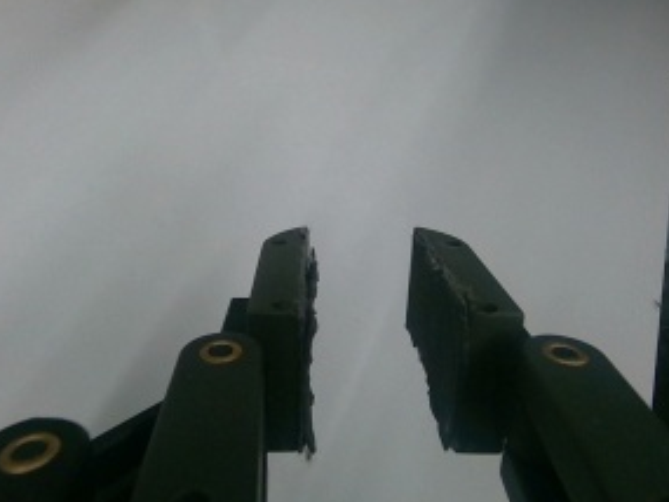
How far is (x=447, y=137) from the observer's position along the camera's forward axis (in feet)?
0.71

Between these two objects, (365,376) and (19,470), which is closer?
(19,470)

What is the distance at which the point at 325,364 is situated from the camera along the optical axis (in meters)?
0.17

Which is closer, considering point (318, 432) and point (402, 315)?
point (318, 432)

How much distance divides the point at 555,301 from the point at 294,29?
0.528 ft

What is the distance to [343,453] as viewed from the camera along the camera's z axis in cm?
15.5

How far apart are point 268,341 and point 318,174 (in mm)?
129

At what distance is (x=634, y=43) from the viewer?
26.4 cm

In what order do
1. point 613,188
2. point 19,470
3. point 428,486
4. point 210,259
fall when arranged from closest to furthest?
point 19,470, point 428,486, point 210,259, point 613,188

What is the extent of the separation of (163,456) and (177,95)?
17.8 centimetres

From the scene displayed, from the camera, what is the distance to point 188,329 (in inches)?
6.43

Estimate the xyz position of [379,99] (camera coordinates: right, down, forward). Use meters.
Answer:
(0.019, -0.065, 0.219)

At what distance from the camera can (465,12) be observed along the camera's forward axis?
254 millimetres

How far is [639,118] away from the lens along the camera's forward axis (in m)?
0.24

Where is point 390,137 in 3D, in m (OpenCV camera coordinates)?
(0.023, -0.047, 0.212)

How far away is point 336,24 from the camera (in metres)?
0.24

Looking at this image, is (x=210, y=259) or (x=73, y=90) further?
(x=73, y=90)

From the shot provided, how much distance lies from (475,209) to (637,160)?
8.6cm

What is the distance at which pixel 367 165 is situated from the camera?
0.20 metres

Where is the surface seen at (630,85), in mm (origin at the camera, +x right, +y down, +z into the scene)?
(144, -81, 250)

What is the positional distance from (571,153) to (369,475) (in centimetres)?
16.0

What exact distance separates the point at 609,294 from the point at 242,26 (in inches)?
7.43

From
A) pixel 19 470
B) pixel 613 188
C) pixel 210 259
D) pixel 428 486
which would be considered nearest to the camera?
pixel 19 470
